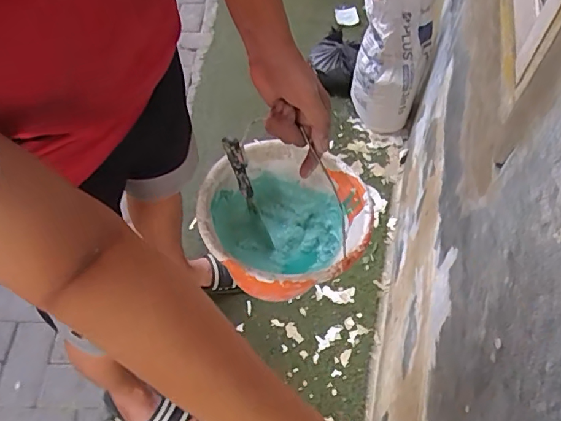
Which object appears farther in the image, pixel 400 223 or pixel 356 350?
pixel 400 223

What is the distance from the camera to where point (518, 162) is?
23.02 inches

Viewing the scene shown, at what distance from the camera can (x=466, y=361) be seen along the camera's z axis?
0.596 m

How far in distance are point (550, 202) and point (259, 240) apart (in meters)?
0.436

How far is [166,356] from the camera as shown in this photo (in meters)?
0.341

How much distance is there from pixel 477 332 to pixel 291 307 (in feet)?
2.506

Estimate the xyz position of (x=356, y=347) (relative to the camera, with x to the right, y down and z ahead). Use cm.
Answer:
(19.7, 35.2, 124.0)

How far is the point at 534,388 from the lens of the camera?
0.413 m

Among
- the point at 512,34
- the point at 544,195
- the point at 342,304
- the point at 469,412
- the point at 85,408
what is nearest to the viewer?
the point at 544,195

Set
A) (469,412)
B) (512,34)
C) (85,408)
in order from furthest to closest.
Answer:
(85,408) > (512,34) > (469,412)

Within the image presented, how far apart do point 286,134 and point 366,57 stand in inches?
45.81

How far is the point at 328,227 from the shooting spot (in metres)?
0.797

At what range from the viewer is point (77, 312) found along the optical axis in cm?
35.1

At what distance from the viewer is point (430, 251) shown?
0.950m

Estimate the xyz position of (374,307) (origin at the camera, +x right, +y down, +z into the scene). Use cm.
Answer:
(25.5, 26.3, 130.9)

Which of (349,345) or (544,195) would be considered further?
(349,345)

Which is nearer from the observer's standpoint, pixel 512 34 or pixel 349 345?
pixel 512 34

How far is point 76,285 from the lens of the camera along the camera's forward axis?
1.168 feet

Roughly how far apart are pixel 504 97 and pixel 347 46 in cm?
116.9

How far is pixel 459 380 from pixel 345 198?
1.001 ft

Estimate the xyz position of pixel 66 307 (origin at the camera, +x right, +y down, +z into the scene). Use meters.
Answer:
(-0.157, 0.071, 0.352)

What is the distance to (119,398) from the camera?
1078 millimetres

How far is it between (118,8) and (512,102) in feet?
1.730
